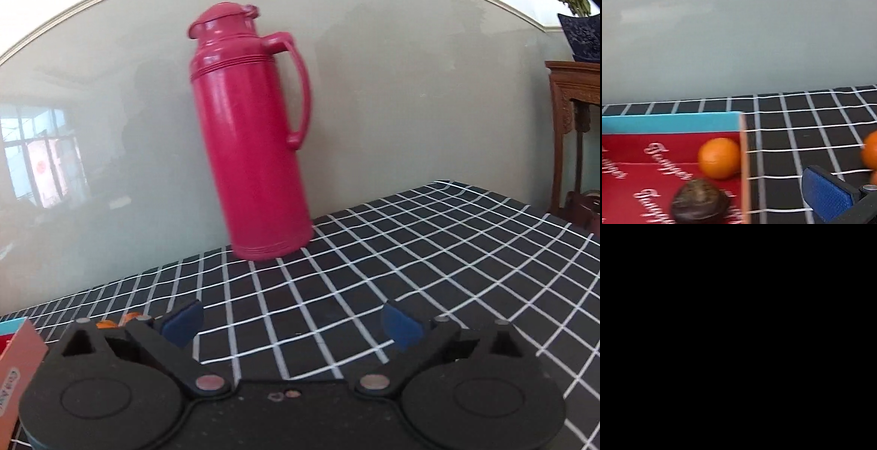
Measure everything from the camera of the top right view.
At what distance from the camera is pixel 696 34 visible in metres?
0.490

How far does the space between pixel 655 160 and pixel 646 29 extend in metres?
0.250

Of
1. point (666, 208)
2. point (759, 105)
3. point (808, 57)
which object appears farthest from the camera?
point (808, 57)

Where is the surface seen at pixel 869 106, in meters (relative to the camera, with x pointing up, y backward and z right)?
(0.005, -0.427, 0.187)

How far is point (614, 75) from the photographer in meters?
0.518

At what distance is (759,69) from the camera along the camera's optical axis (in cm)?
51.4

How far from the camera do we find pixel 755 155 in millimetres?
346

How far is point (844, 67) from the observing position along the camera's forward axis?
20.14 inches

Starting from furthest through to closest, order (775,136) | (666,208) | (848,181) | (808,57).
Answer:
1. (808,57)
2. (775,136)
3. (848,181)
4. (666,208)

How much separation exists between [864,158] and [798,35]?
0.844ft

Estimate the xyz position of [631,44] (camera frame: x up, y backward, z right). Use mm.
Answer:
(111, -495, -179)

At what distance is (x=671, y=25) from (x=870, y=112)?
12.97 inches

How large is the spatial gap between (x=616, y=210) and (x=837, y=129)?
0.268 metres

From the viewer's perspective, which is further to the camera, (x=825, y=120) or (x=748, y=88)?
(x=748, y=88)

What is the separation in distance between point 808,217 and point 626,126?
201 millimetres

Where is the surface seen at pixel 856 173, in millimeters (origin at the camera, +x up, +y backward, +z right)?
(-63, -302, 119)

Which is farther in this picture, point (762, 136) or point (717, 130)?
point (762, 136)

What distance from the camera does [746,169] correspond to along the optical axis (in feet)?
0.746

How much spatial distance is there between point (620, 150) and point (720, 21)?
0.857 ft

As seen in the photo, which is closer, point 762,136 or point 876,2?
point 762,136

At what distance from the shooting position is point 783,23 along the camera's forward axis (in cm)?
48.4

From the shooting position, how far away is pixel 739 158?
296 mm

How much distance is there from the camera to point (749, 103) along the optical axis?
46.3 centimetres
